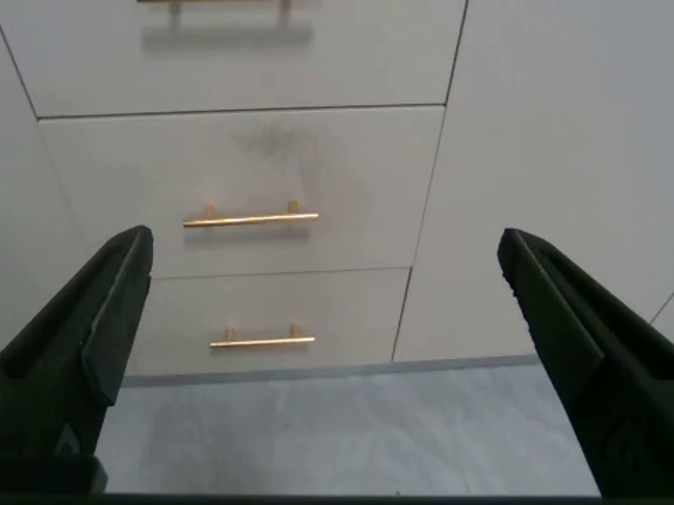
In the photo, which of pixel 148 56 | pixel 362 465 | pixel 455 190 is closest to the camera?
pixel 148 56

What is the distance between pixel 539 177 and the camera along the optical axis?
0.475 meters

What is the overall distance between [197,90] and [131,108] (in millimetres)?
59

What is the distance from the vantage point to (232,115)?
383 millimetres

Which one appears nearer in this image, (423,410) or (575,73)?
(575,73)

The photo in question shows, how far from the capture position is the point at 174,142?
15.48 inches

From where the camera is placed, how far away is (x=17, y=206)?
1.374 feet

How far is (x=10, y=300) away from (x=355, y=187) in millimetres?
422

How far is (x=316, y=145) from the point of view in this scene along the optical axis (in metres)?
0.415

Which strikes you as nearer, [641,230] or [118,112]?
[118,112]

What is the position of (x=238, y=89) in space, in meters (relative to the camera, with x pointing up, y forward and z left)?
(0.134, 0.369, 0.082)

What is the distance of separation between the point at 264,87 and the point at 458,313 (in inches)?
15.39

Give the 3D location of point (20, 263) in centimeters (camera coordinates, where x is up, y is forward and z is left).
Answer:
(-1.2, 46.8, 34.5)

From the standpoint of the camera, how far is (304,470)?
2.139 feet

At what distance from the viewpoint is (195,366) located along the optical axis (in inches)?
25.07

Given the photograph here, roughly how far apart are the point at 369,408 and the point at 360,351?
0.127 metres

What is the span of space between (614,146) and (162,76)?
1.375ft

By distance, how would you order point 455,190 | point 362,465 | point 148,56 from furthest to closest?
point 362,465, point 455,190, point 148,56

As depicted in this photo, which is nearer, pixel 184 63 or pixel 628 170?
pixel 184 63

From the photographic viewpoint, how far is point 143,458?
65.2 centimetres

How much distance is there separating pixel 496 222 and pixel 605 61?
0.177 meters

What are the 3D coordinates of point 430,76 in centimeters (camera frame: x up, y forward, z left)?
(14.5, 38.5, -7.5)

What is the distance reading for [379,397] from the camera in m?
0.730
